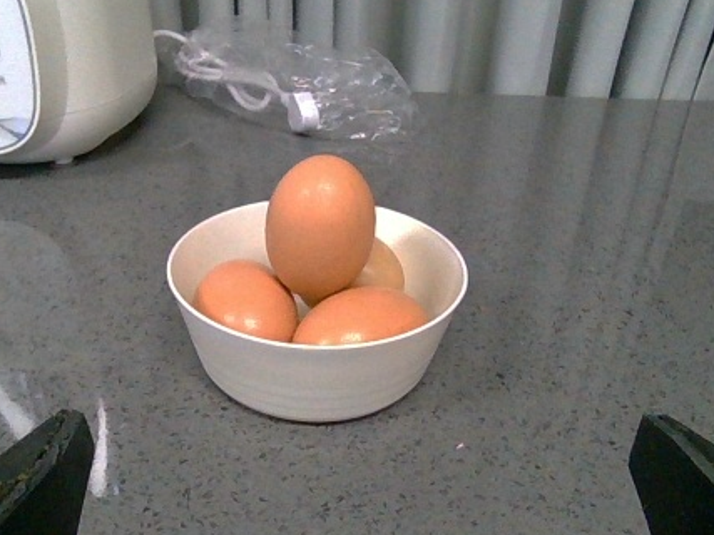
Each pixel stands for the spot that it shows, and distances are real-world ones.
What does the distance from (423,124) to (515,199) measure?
0.15 metres

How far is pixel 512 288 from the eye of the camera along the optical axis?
355 millimetres

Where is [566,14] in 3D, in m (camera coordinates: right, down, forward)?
(0.205, -0.250, 0.681)

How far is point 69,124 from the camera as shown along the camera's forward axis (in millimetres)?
431

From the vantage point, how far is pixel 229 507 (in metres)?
0.22

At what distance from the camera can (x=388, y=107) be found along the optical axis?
0.55 m

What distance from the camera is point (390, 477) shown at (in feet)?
0.77

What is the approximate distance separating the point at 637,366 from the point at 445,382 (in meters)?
0.09

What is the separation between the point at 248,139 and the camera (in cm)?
53.6

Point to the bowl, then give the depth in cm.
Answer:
(318, 365), 22.5 cm

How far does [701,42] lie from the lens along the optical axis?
679 millimetres

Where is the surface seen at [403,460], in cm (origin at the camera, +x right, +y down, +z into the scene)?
(1.7, 7.0, 24.1)

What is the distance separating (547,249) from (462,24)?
36.4 cm

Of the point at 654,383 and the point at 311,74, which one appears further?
the point at 311,74

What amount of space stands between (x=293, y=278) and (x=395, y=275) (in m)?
0.05

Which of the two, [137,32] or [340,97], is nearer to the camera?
[137,32]

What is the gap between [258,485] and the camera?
0.23 m

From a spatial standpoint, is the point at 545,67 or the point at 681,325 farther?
the point at 545,67
